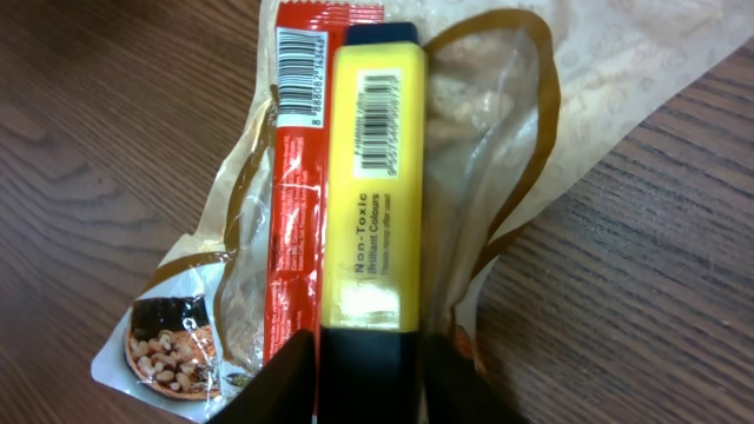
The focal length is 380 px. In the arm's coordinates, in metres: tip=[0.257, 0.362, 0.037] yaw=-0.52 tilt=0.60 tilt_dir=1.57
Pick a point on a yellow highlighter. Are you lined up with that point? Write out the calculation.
Yellow highlighter: at (394, 60)
Where the gripper would land if lowered straight down: (372, 350)
Gap right in the picture ~ 0.005 m
Gap up in the picture ~ 0.076 m
Picture right, in the arm's axes = (cos(yaw), sin(yaw)) = (cos(-0.52), sin(-0.52)) = (0.868, -0.497)
Picture up, in the arm's axes = (-sin(yaw), cos(yaw)) = (0.497, 0.868)
Move = gap right * picture right + gap up * picture up = 0.005 * (0.868, -0.497) + 0.076 * (0.497, 0.868) = (0.042, 0.063) m
Goal = tip + move = (0.257, 0.362) + (0.042, 0.063) = (0.299, 0.425) m
Distance to move = sqrt(0.042**2 + 0.063**2) = 0.076 m
Lined up (within 0.02 m)? 0.076 >= 0.02, so no
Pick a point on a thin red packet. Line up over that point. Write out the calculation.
Thin red packet: at (312, 22)
Where the gripper would land if lowered straight down: (372, 350)
Gap right in the picture ~ -0.022 m
Gap up in the picture ~ 0.093 m
Picture right, in the arm's axes = (cos(yaw), sin(yaw)) = (cos(-0.52), sin(-0.52)) = (0.868, -0.497)
Picture up, in the arm's axes = (-sin(yaw), cos(yaw)) = (0.497, 0.868)
Move = gap right * picture right + gap up * picture up = -0.022 * (0.868, -0.497) + 0.093 * (0.497, 0.868) = (0.027, 0.092) m
Goal = tip + move = (0.257, 0.362) + (0.027, 0.092) = (0.284, 0.454) m
Distance to move = sqrt(0.027**2 + 0.092**2) = 0.096 m
Lined up already (within 0.02 m)? 0.096 >= 0.02, so no
